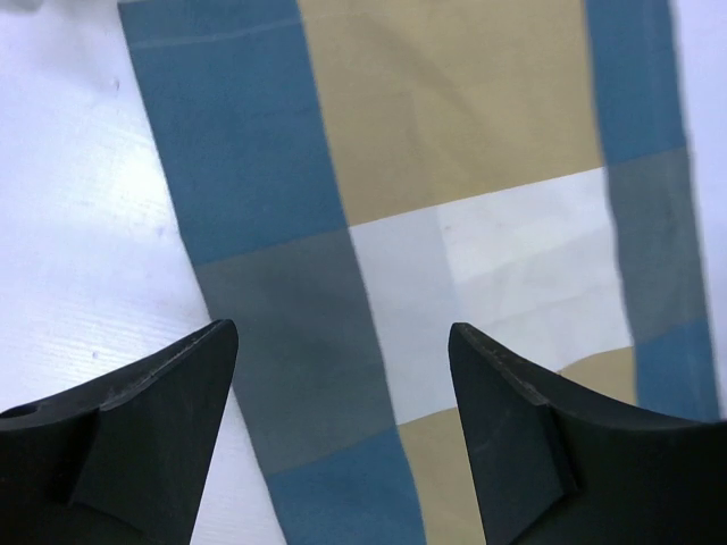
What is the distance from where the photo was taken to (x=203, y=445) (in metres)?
0.12

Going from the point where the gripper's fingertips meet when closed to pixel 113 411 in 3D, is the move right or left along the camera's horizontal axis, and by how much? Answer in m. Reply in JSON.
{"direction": "left", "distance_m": 0.037}

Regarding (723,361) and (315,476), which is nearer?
(315,476)

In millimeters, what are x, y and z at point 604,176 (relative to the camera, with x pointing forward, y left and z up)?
(319, -178, 75)

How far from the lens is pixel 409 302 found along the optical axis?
28.9 centimetres

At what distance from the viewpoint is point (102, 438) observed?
73mm

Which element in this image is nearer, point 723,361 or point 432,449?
point 432,449

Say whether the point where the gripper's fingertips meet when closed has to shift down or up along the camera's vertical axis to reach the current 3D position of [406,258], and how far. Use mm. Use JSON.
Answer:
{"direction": "up", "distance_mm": 31}

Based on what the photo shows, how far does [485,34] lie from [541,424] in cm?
28.7

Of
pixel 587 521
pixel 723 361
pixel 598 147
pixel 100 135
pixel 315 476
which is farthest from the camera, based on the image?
pixel 723 361

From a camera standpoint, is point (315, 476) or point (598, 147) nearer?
point (315, 476)

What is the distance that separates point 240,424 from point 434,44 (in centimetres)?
26.9

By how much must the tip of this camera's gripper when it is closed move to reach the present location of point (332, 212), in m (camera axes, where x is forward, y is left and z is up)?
(0.126, 0.011, 0.058)

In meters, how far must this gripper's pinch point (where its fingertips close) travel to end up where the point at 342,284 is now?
0.13

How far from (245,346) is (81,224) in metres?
0.12

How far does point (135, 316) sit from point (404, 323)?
0.537 ft

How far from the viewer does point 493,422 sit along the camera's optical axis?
101 mm

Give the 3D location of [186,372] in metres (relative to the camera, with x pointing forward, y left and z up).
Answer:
(0.108, 0.042, -0.023)

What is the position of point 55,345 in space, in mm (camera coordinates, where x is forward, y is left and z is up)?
(249, 172, -37)

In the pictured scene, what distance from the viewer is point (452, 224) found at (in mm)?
291

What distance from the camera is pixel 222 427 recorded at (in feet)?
0.90

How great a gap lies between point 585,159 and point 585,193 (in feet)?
0.08

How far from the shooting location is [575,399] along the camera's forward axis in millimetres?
81

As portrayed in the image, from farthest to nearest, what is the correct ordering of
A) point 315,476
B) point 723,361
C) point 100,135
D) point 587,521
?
1. point 723,361
2. point 315,476
3. point 100,135
4. point 587,521

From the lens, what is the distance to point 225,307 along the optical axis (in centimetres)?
26.7

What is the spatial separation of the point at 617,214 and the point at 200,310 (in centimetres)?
29.9

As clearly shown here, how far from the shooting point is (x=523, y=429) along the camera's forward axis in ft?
0.27
